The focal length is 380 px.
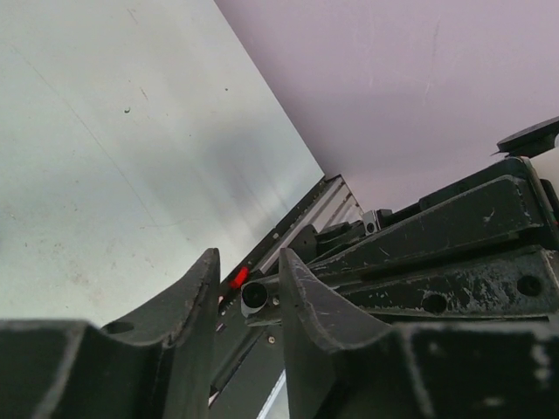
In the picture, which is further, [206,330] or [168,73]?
[168,73]

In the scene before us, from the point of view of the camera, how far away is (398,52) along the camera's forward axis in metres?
0.69

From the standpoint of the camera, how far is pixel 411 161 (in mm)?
767

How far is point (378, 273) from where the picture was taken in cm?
16.4

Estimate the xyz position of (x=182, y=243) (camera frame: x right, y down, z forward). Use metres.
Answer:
(-0.121, 0.042, 0.458)

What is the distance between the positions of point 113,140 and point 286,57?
18.25 inches

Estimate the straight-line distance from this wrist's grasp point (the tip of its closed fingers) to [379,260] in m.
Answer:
0.06

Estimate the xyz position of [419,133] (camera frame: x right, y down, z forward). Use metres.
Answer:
(0.267, -0.147, 0.737)

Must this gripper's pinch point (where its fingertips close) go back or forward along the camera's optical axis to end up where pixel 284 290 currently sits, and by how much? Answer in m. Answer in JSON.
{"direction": "back", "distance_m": 0.038}

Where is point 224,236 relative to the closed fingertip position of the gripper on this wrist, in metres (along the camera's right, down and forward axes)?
(-0.065, 0.020, 0.367)

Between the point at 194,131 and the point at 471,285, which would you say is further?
the point at 194,131

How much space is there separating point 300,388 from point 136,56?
55.3 cm

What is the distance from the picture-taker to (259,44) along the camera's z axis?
2.590 ft

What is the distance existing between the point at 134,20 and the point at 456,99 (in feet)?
1.82

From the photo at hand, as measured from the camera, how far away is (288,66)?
0.78 metres

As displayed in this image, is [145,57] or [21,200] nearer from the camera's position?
[21,200]

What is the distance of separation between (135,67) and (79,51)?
77 mm

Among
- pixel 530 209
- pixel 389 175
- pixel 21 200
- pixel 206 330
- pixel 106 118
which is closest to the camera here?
pixel 206 330

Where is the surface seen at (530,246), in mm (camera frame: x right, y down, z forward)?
(93, 14, 144)

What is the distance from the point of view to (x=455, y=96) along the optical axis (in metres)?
0.69

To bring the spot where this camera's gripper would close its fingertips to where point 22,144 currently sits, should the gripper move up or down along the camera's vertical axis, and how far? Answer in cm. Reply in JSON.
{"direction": "up", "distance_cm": 8.3}

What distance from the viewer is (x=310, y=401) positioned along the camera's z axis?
67 millimetres

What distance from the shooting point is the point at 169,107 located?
0.53 m

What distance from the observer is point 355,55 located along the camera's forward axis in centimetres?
72.3

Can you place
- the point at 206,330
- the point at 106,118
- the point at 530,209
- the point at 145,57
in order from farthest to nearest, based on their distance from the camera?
the point at 145,57 → the point at 106,118 → the point at 530,209 → the point at 206,330

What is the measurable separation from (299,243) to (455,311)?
1.540ft

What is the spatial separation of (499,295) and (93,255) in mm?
353
